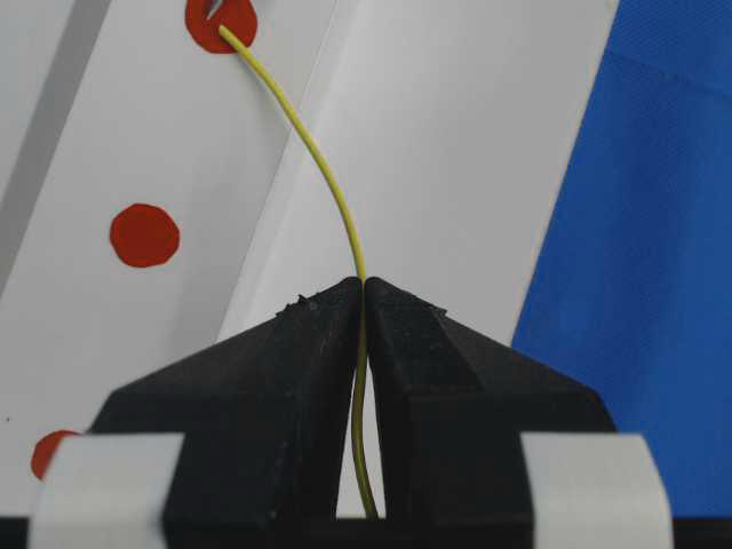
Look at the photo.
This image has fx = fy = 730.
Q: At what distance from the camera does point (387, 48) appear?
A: 213 mm
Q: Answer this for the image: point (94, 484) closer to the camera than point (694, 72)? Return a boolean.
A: true
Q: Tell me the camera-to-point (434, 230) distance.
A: 218 mm
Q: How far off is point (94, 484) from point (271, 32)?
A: 147 mm
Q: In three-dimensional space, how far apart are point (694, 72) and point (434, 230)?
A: 101 mm
